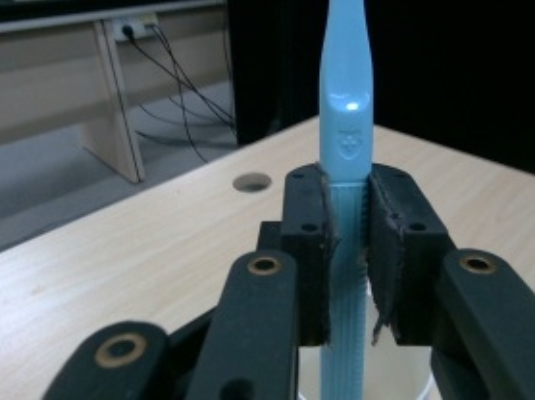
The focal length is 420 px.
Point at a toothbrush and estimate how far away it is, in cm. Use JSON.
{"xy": [347, 77], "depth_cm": 9.5}
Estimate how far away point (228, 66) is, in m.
1.767
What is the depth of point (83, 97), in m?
1.388
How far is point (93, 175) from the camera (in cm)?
172.1
